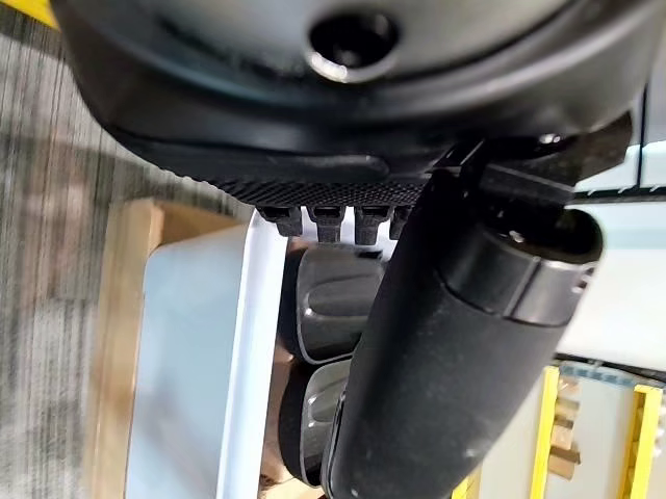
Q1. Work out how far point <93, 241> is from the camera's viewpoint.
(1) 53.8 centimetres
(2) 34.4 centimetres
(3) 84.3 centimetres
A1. 1

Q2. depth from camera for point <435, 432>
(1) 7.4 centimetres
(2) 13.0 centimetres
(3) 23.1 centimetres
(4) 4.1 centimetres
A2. 1

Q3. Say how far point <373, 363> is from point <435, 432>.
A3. 2.1 centimetres.

